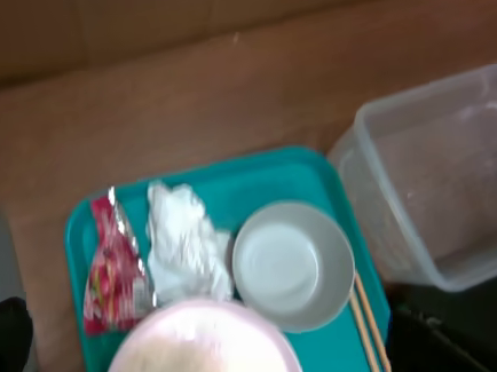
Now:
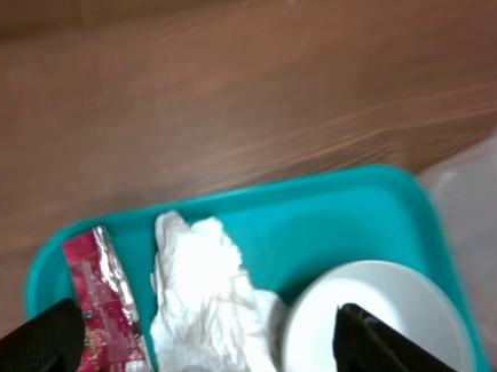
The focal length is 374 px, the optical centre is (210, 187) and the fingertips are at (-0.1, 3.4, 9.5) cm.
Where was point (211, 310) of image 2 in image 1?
[186, 243]
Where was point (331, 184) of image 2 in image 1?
[265, 161]
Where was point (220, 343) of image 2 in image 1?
[193, 262]
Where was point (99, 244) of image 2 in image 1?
[111, 203]
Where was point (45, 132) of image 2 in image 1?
[69, 138]
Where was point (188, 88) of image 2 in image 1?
[165, 104]
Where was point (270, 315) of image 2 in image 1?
[227, 245]
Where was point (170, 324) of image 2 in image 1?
[160, 255]
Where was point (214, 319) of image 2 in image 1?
[188, 248]
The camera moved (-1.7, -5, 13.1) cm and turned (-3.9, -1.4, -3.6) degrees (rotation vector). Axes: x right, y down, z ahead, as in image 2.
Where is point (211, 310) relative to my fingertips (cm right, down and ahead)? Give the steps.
Match in image 1: (186, 243)
Lens distortion: small
Without the rotation = (186, 243) rotated by (3.9, 1.4, 3.6) degrees = (193, 216)
Parallax in y = 216 - 310 = -94 px
Pixels from centre = 216 - 187 = 29 px
Depth = (focal length × move down - pixels from centre × move ahead) / parallax = (374 × (-5) - 29 × 13.1) / (-94) = (-1870 - 379.9) / (-94) = -2249.9 / (-94) = 23.9 cm
Right of the camera = (x - centre x) × depth / focal length = (211 - 210) × 23.9 / 374 = 0.1 cm
Down from the camera = (y - centre y) × depth / focal length = (310 - 187) × 23.9 / 374 = 7.9 cm
Offset = (right, down, depth) - fingertips = (0.1, 7.9, 23.9) - (-0.1, 3.4, 9.5) = (0.2, 4.5, 14.4) cm
Would the fingertips close on that exact spot? no
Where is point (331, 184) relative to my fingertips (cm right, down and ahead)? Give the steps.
Match in image 1: (265, 161)
Lens distortion: small
Without the rotation = (265, 161) rotated by (3.9, 1.4, 3.6) degrees = (277, 139)
Parallax in x = 277 - 331 = -54 px
Pixels from centre = 277 - 210 = 67 px
Depth = (focal length × move right - pixels from centre × move ahead) / parallax = (374 × (-1.7) - 67 × 13.1) / (-54) = (-635.8 - 877.7) / (-54) = -1513.5 / (-54) = 28.0 cm
Right of the camera = (x - centre x) × depth / focal length = (331 - 210) × 28.0 / 374 = 9.1 cm
Down from the camera = (y - centre y) × depth / focal length = (184 - 187) × 28.0 / 374 = -0.2 cm
Offset = (right, down, depth) - fingertips = (9.1, -0.2, 28.0) - (-0.1, 3.4, 9.5) = (9.2, -3.6, 18.5) cm
Would the fingertips close on that exact spot? no
